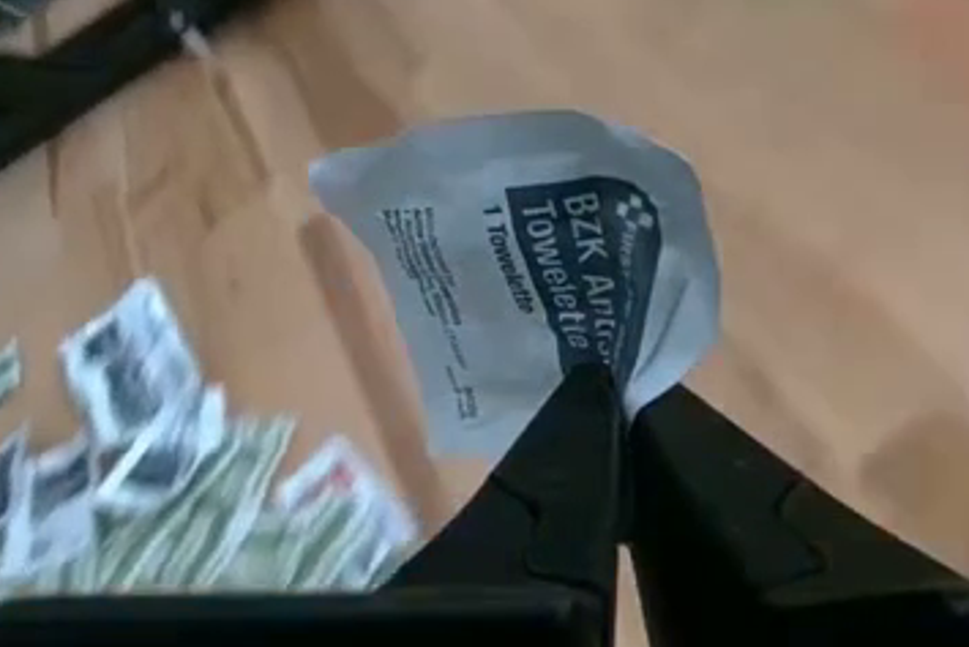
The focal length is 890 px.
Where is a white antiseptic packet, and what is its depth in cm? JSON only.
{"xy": [522, 214], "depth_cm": 10.7}
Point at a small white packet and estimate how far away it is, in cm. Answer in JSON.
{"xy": [129, 364], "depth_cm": 41.2}
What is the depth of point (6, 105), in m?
0.560
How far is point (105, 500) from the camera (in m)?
0.364
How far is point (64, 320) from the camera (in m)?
0.455
